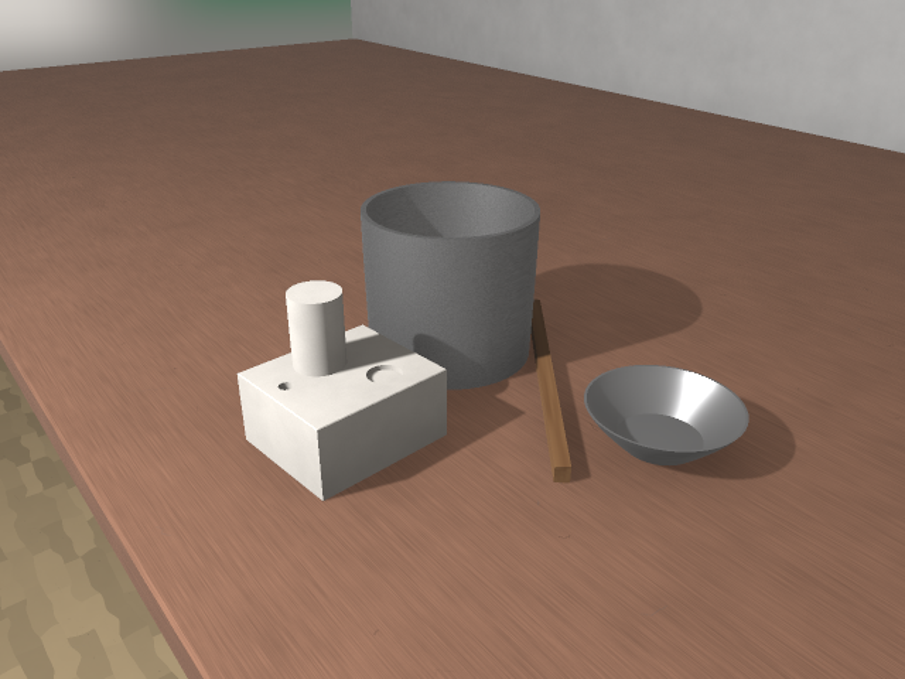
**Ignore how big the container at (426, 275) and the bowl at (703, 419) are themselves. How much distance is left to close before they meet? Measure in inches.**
about 2.6 in

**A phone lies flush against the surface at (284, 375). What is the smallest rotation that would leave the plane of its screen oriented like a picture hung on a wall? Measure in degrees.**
about 89°

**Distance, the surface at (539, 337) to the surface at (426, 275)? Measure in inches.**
about 4.7 in

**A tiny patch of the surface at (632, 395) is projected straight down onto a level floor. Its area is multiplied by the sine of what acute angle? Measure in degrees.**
about 43°

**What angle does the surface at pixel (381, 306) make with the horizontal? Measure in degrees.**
about 88°

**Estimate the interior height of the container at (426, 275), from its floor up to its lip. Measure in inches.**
about 4.1 in

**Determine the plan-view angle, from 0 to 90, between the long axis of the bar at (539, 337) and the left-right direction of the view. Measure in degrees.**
about 89°

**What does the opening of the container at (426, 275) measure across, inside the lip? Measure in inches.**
about 4.4 in

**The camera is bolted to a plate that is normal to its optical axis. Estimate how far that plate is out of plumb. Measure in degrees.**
about 28°

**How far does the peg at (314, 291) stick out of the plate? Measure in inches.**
about 1.8 in

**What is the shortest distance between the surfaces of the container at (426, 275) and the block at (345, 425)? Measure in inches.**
about 0.7 in

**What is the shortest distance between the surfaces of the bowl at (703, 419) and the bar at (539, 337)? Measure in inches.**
about 0.7 in

